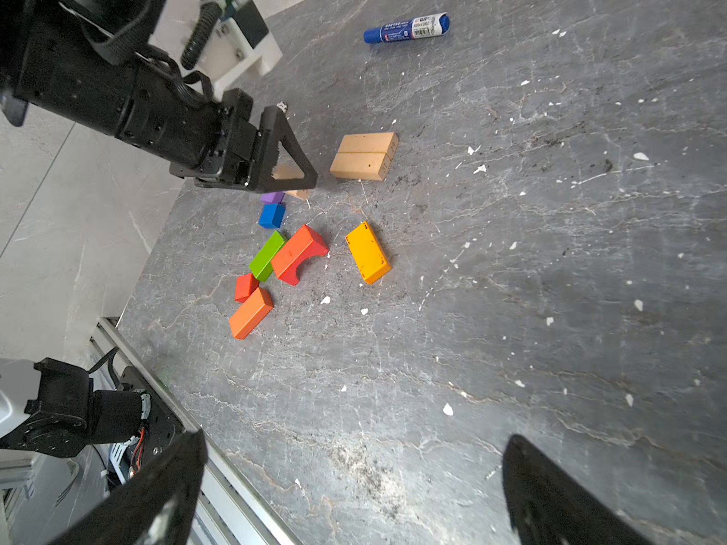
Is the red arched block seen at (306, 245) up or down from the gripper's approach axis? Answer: It's down in the gripper's frame.
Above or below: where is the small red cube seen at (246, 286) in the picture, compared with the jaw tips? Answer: In the picture, the small red cube seen at (246, 286) is above the jaw tips.
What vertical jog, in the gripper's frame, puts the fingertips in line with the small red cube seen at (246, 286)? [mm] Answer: It's 106 millimeters down.
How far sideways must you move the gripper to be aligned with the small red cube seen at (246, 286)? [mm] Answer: 135 millimeters to the left, roughly.
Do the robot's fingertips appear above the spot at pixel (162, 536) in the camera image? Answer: Yes.
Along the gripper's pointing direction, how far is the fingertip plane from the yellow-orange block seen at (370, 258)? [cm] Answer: 21.7 centimeters along the approach axis.
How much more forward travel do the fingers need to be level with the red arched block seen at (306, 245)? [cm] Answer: 25.5 centimeters from the fingertips.
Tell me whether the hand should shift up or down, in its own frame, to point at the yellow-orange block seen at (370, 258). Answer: You'd move down.
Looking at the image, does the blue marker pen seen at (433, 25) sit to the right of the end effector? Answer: yes
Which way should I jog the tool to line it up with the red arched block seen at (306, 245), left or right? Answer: I'd say left.
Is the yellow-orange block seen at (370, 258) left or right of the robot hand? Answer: Right, I think.
